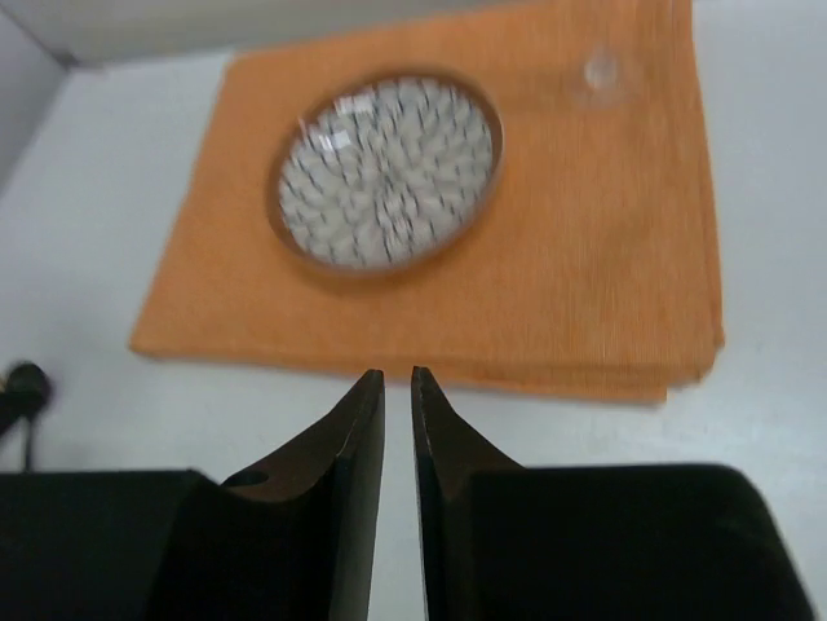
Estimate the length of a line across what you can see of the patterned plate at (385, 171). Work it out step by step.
True size ≈ 19.9 cm
Edge pixels: (274, 229), (498, 117)
Size in pixels = √((498 − 274)² + (229 − 117)²) = 250 px
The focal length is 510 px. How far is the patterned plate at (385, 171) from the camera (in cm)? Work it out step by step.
Depth = focal length × true size ÷ size in pixels = 510 × 19.9 ÷ 250 = 40.6 cm
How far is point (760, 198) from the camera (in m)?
0.353
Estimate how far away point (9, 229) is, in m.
0.592
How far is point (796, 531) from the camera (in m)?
0.277
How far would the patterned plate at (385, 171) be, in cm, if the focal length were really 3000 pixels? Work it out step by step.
Depth = focal length × true size ÷ size in pixels = 3000 × 19.9 ÷ 250 = 238.8 cm
